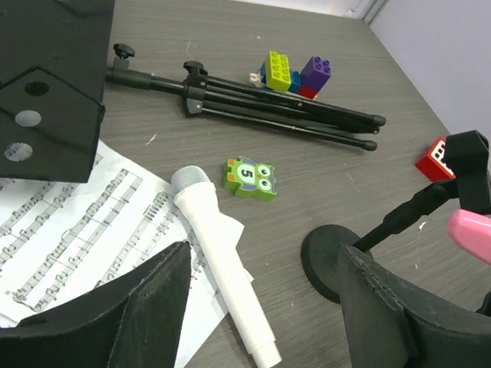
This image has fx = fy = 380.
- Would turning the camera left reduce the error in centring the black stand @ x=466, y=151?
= no
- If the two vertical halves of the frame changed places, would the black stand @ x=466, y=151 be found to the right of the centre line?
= no
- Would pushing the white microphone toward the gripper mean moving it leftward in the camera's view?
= no
